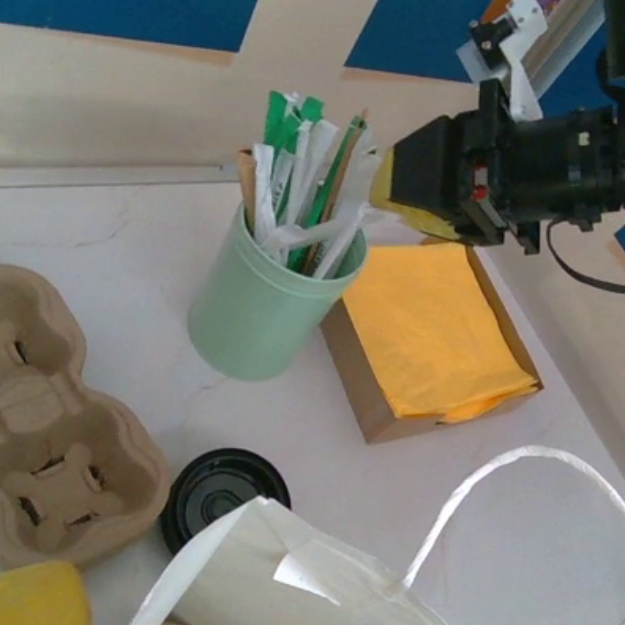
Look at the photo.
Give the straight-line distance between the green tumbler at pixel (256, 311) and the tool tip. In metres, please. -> 0.413 m
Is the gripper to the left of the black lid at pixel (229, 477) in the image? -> no
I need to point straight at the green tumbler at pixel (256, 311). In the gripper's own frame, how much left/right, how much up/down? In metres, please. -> left by 0.106 m, down by 0.103 m
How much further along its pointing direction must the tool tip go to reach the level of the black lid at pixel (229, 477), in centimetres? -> 31.9 cm
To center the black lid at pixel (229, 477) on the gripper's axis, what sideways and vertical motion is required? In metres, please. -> left by 0.123 m, down by 0.213 m
